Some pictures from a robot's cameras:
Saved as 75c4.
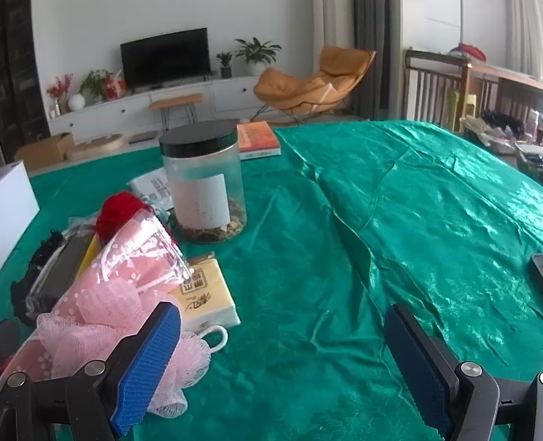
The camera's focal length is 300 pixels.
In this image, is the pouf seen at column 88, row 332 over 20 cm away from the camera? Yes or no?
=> no
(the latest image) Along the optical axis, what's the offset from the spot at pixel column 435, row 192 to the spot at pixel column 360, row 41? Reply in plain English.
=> Behind the spot at pixel column 435, row 192, at a greater camera distance, sits the spot at pixel column 360, row 41, by 188.0 cm.
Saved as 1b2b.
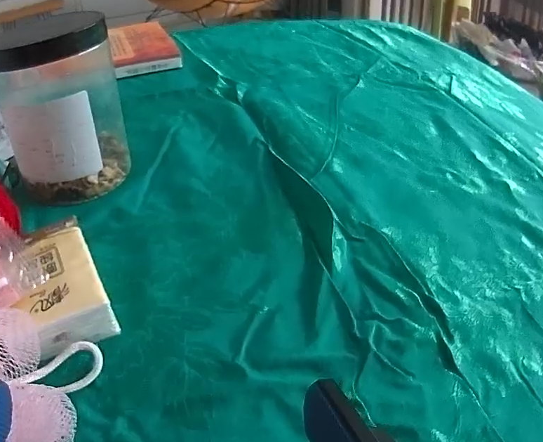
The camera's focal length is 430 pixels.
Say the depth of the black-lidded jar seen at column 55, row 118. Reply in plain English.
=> The camera is separated from the black-lidded jar seen at column 55, row 118 by 23.3 cm.
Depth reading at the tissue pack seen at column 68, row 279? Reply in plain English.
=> Looking through the camera, the tissue pack seen at column 68, row 279 is about 18.8 cm away.
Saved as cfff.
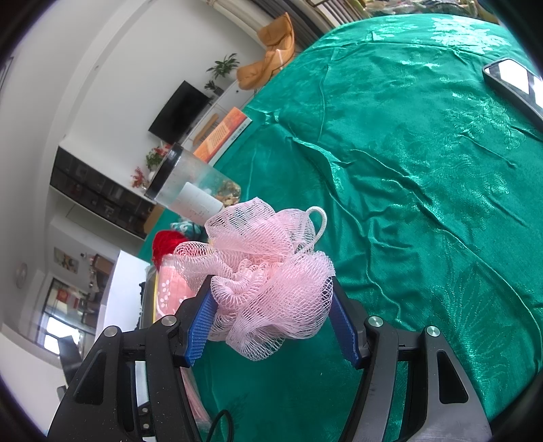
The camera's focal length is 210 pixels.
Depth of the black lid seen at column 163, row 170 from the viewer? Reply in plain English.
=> The black lid seen at column 163, row 170 is at a depth of 22.4 cm.
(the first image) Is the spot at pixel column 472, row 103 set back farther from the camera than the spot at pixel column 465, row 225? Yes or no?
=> yes
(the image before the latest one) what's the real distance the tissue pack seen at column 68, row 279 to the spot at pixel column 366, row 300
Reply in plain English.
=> In the real scene, the tissue pack seen at column 68, row 279 and the spot at pixel column 366, row 300 are separated by 15.1 cm, point to point.
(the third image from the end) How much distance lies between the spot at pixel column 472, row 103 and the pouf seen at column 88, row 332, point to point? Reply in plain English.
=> The vector from the spot at pixel column 472, row 103 to the pouf seen at column 88, row 332 has a length of 243.2 cm.
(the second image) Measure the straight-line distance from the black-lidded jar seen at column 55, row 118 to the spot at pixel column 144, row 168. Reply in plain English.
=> The black-lidded jar seen at column 55, row 118 and the spot at pixel column 144, row 168 are 8.6 cm apart.
